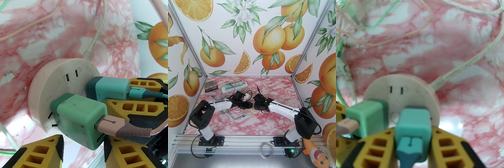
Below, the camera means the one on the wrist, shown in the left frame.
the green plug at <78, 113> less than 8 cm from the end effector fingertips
yes
